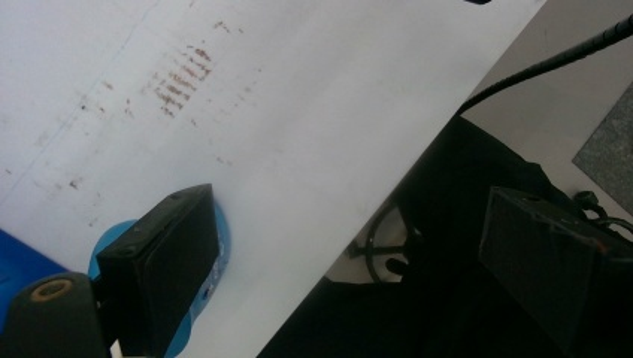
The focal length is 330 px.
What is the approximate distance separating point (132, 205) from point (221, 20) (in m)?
0.205

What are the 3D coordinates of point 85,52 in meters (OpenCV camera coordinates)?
(-0.219, -0.120, 0.304)

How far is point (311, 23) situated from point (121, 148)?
22.6 centimetres

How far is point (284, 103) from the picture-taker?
332mm

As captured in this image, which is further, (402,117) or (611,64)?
(611,64)

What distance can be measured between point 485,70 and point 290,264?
0.301m

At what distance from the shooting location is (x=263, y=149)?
33.5 cm

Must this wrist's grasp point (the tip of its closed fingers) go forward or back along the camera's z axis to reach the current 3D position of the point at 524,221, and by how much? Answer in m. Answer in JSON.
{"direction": "back", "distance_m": 0.036}

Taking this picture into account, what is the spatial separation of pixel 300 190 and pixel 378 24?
0.622 ft

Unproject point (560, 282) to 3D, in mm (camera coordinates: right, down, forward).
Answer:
(51, 21, 67)

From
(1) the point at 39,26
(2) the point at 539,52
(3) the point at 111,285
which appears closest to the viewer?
(3) the point at 111,285

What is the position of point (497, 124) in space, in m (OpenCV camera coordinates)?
(0.607, -0.184, 1.081)

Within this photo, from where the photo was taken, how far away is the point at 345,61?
1.096 ft

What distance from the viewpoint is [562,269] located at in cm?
6.6

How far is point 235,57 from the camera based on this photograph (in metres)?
0.321

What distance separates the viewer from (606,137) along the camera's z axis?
1121mm

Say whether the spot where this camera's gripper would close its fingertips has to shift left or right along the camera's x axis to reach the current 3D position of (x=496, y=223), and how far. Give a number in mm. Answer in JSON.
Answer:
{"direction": "right", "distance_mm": 41}

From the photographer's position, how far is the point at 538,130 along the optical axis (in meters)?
1.098

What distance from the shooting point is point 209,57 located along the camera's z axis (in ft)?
1.043

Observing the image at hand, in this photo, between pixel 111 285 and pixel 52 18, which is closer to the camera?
pixel 111 285

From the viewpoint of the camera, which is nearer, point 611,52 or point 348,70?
point 348,70

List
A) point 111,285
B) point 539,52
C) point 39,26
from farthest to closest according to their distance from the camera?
point 539,52 → point 39,26 → point 111,285

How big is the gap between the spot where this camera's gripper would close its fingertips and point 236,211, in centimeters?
24.6

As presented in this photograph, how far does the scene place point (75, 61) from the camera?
0.304m

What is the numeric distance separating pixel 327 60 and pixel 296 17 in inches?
2.05

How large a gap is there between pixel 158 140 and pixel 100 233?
11.1 centimetres

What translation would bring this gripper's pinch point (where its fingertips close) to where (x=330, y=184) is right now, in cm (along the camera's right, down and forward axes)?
(0.5, -0.2, 23.5)
